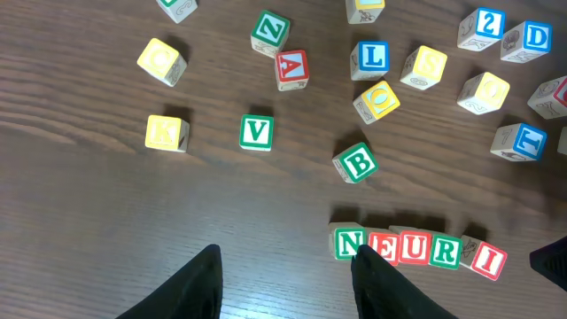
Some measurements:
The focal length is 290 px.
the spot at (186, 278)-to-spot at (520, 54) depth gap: 23.5 cm
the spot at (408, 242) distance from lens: 27.3 cm
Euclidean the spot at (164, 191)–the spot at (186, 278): 24.3 cm
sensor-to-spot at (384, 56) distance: 28.2 cm
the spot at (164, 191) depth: 29.1 cm
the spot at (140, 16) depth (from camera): 29.9 cm
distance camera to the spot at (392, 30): 31.5 cm
